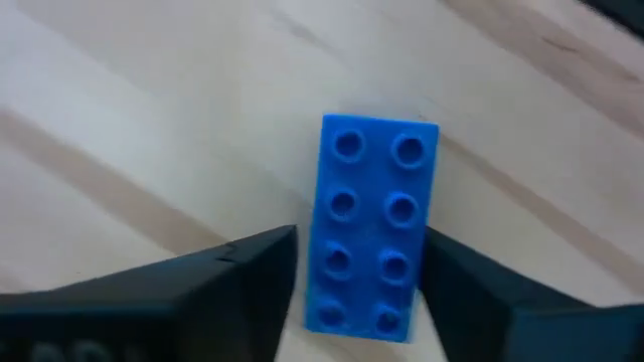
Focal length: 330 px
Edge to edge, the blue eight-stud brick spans 1.2 inches.
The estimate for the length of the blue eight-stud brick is 2.4 inches.
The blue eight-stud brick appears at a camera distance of 3.4 inches.
